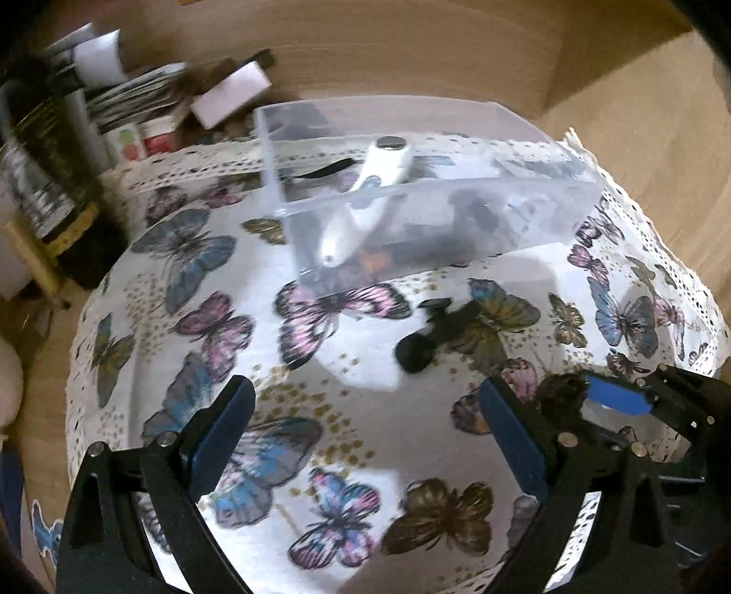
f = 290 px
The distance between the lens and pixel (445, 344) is 158 millimetres.
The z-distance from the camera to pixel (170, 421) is 116 millimetres.
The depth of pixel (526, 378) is 147 millimetres.
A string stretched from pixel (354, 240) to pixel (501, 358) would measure 108 millimetres.
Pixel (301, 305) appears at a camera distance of 164 millimetres.
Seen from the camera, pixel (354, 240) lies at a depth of 141 millimetres.
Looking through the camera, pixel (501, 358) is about 155 millimetres away.
